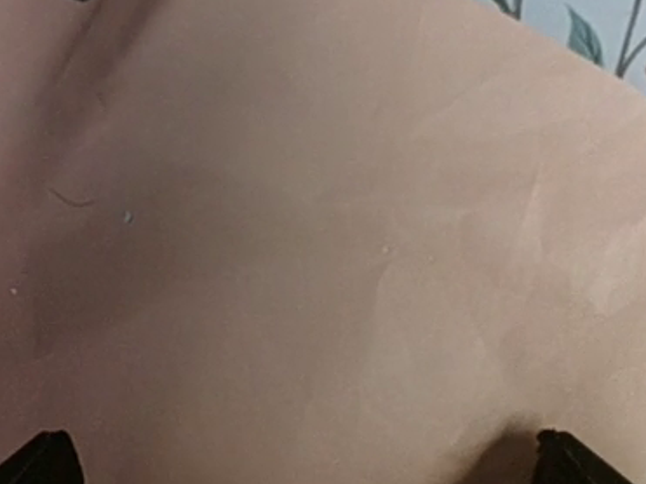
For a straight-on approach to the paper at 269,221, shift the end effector 7 mm left and 27 mm up.
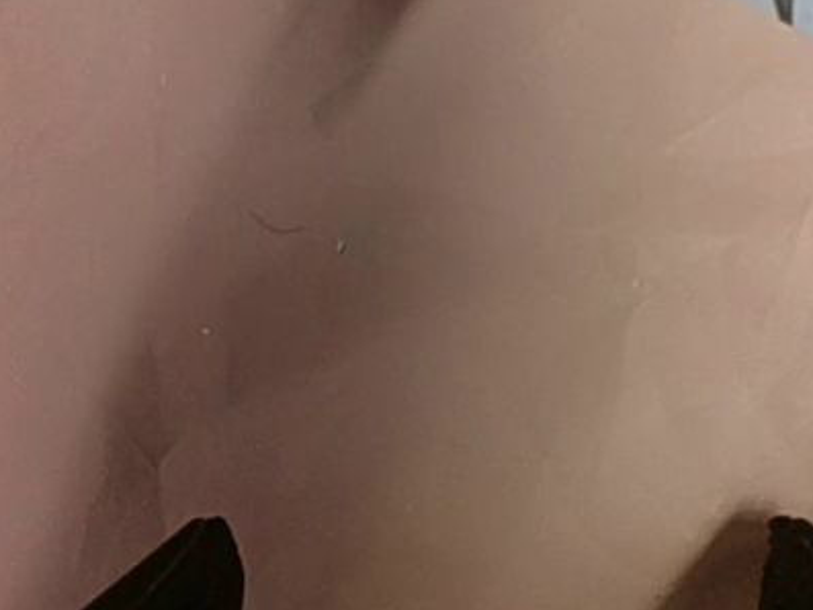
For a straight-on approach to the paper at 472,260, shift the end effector 5 mm left and 28 mm up.
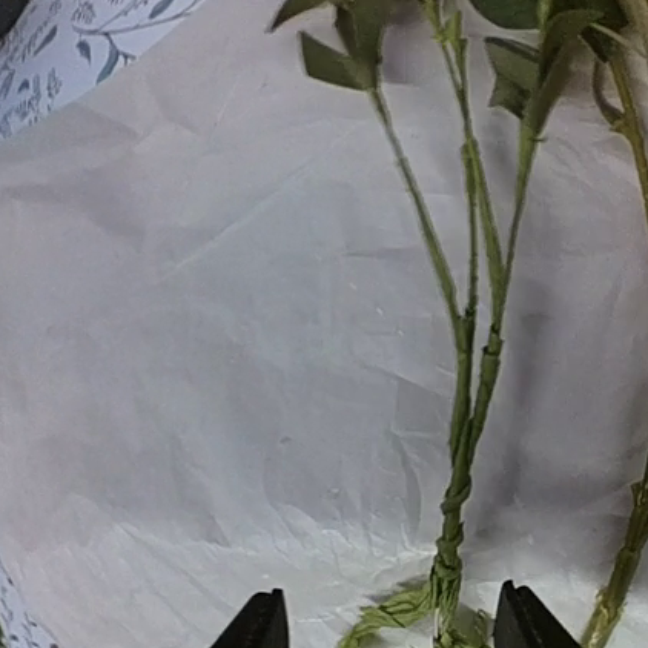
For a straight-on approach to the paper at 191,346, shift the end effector 68 mm left and 13 mm up.
